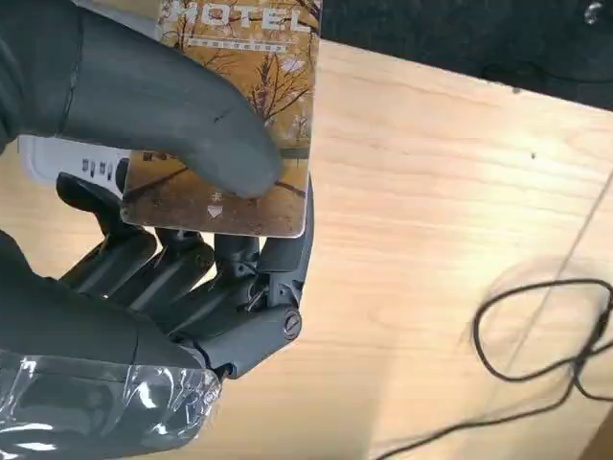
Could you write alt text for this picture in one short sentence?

A dark robotic hand holds a card with an autumn tree scene and the word "HOTEL" above a light wooden table with a black cable.

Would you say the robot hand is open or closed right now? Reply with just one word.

Closed

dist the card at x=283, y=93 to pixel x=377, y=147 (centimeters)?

14.6 centimeters

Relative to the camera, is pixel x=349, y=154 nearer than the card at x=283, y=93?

No

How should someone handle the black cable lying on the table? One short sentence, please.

Lift it gently and undo its loops without yanking, so it doesn't snag or kink.

